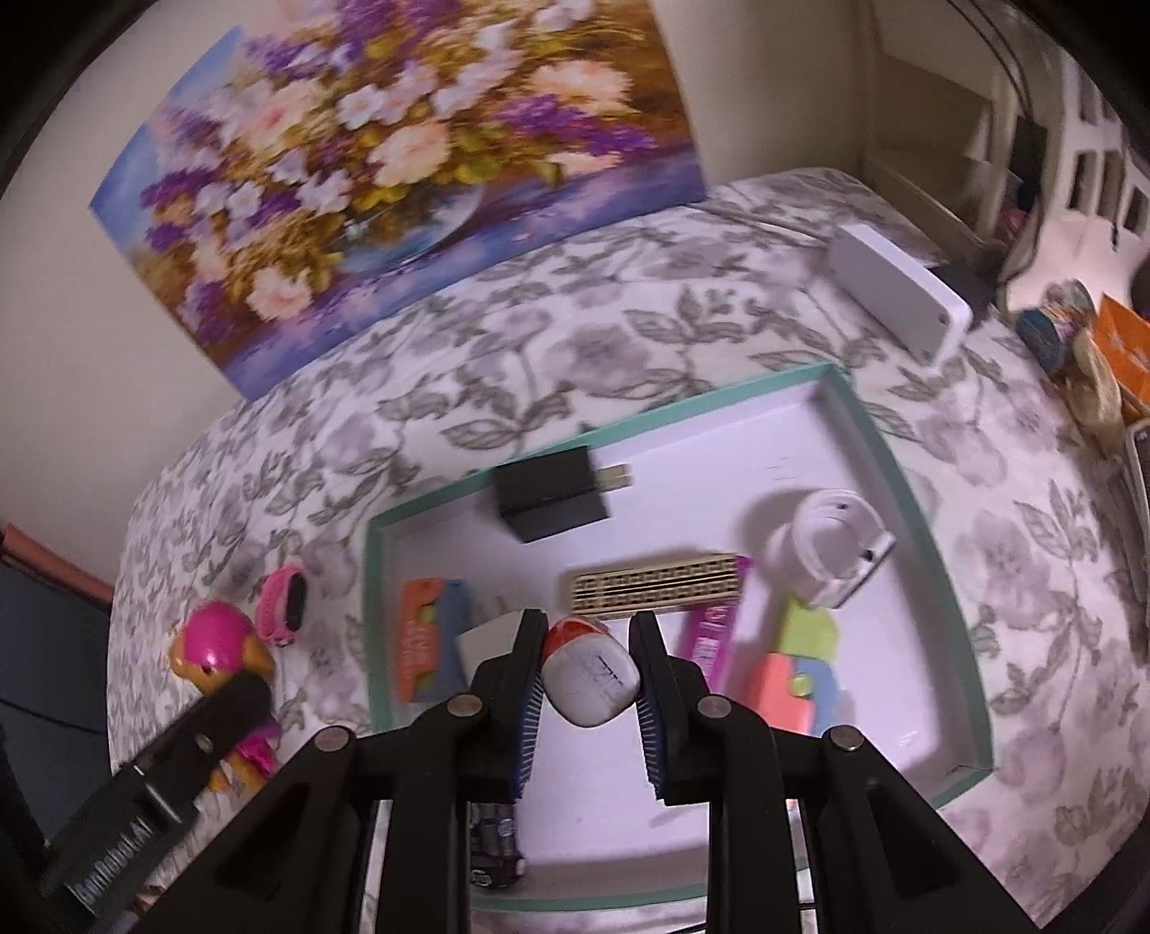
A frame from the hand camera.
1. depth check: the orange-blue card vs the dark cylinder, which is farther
the orange-blue card
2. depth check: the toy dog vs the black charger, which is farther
the black charger
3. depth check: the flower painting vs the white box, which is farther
the flower painting
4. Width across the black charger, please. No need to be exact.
5 cm
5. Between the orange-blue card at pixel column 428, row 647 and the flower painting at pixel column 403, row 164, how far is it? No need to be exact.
39 cm
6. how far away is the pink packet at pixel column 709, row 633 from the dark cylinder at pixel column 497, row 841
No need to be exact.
14 cm
